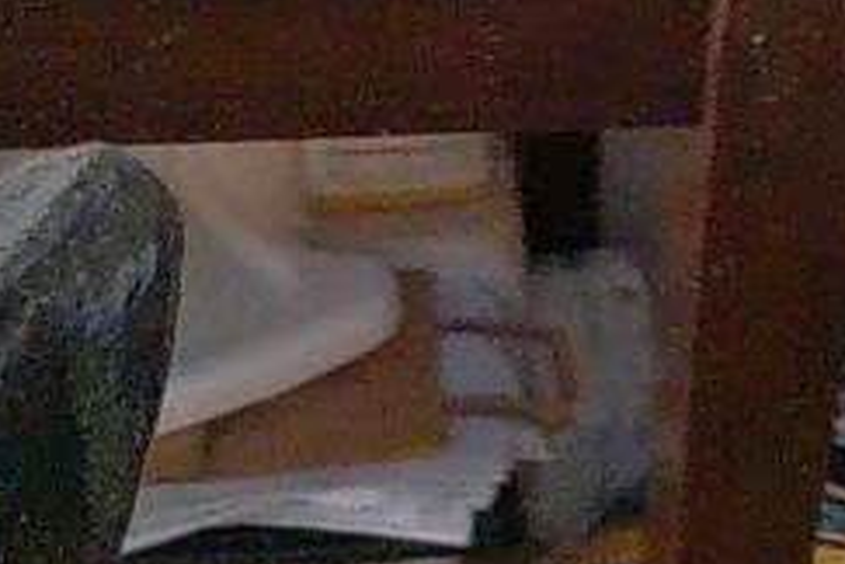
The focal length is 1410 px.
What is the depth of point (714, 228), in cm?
48.9
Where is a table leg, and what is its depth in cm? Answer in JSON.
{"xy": [805, 15], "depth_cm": 45.0}
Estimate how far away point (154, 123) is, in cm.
45.9
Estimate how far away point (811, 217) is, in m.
0.489
